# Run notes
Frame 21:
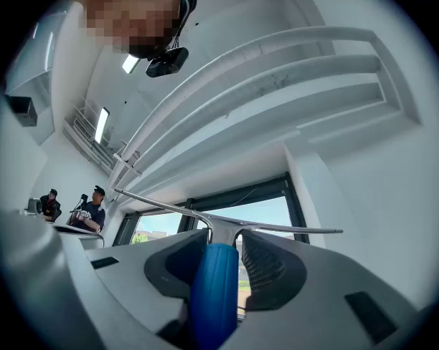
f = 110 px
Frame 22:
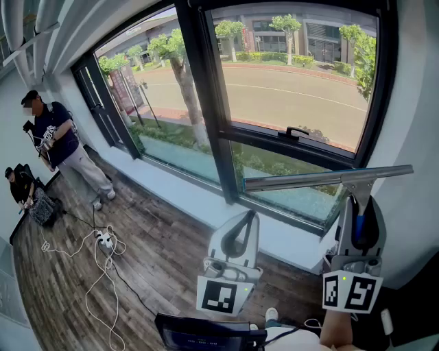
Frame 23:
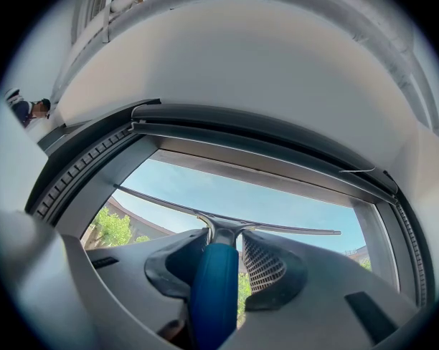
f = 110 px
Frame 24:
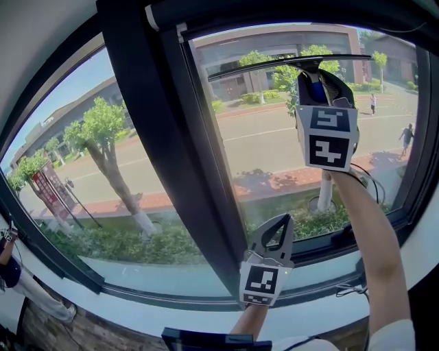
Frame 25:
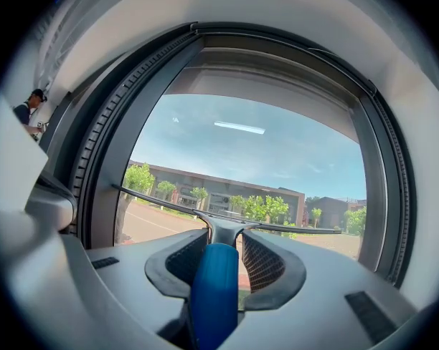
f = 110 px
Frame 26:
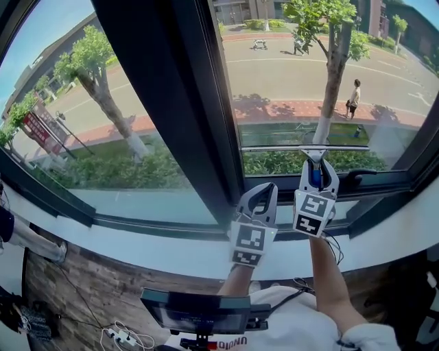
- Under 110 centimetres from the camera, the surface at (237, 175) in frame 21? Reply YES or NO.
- YES.
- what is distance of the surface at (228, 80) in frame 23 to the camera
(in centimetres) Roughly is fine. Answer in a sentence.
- It's roughly 20 centimetres from the lens.
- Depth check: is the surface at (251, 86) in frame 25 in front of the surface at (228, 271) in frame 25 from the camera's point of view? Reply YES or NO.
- NO.
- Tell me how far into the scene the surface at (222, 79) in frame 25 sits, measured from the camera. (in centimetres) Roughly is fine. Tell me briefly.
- Close to 37 centimetres.
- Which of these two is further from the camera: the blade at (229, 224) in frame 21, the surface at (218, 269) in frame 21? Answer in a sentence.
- That would be the blade at (229, 224) in frame 21.
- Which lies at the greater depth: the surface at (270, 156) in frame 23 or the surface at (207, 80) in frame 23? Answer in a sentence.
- The surface at (207, 80) in frame 23, it's more distant.
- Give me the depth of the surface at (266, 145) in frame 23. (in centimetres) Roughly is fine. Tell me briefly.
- Around 14 centimetres.
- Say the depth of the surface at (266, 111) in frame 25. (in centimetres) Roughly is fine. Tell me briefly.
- 35 centimetres from the camera.
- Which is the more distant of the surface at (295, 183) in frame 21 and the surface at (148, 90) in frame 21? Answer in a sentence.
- The surface at (148, 90) in frame 21 is the farther one.
